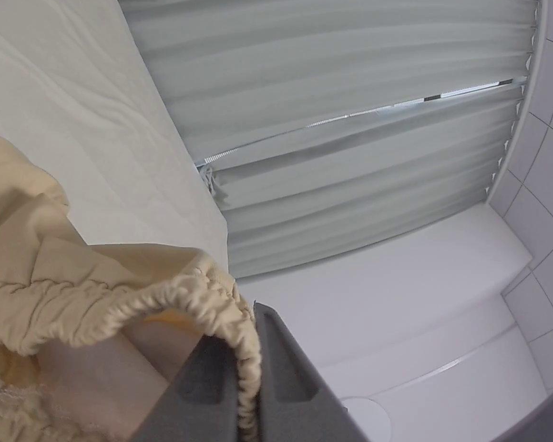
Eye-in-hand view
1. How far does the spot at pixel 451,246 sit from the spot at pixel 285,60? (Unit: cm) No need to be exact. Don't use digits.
two hundred twenty-seven centimetres
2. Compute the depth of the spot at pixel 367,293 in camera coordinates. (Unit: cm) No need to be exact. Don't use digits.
two hundred sixteen centimetres
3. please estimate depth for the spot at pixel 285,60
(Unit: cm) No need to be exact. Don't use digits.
ninety-eight centimetres
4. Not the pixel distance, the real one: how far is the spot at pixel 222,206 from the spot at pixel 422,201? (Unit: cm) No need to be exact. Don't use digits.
one hundred sixty-two centimetres
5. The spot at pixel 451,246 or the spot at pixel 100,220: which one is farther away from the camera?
the spot at pixel 451,246
